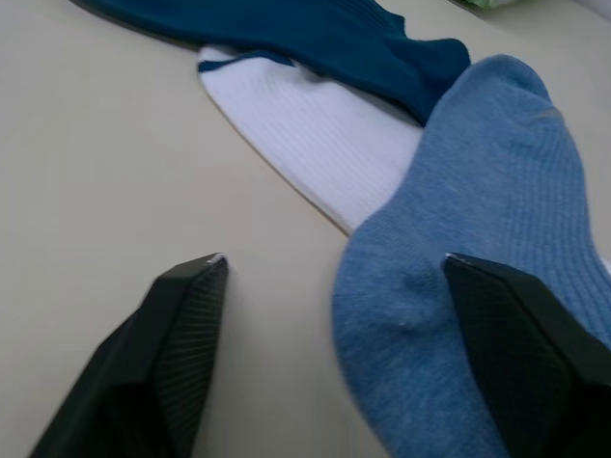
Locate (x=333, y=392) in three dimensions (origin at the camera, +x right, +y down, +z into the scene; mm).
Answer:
(6, 38, 87)

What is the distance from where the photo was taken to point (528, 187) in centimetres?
15.0

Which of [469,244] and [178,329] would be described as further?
[469,244]

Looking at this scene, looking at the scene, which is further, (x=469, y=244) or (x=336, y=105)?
(x=336, y=105)

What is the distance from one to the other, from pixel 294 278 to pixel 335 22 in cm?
14.0

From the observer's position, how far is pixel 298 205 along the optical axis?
124 mm

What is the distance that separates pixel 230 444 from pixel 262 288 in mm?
37

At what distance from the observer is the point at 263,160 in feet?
0.43

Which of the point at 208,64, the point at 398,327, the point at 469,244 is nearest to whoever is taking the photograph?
the point at 398,327

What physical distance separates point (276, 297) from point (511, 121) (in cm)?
15.2

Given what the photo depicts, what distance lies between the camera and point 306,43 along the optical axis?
167 mm

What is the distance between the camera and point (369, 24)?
0.19 m

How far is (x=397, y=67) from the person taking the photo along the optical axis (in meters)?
0.17

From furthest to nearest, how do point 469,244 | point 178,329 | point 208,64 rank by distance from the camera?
1. point 208,64
2. point 469,244
3. point 178,329

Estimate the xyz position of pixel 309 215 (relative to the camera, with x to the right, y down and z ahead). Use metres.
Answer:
(0.001, -0.004, 0.122)

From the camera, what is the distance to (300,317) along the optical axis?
3.78 inches

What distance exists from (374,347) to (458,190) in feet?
0.25

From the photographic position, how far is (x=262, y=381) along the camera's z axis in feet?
0.29

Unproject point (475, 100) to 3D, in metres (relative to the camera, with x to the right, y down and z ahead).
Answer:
(0.084, -0.063, 0.184)

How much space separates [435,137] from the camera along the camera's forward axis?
15.8 centimetres

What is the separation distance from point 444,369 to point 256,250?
58 millimetres

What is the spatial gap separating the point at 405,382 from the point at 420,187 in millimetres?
73

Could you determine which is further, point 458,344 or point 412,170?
point 412,170
